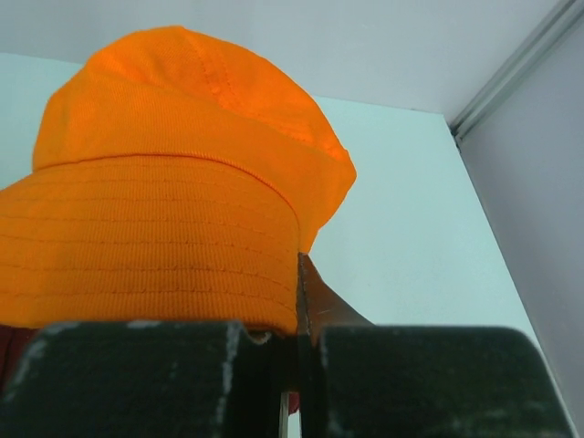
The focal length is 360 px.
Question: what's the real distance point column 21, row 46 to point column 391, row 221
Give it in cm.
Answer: Roughly 53.5 centimetres.

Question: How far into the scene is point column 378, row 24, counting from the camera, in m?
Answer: About 0.481 metres from the camera.

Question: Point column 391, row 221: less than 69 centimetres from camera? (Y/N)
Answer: Y.

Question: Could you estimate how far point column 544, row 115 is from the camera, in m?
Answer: I'd say 0.527 metres.

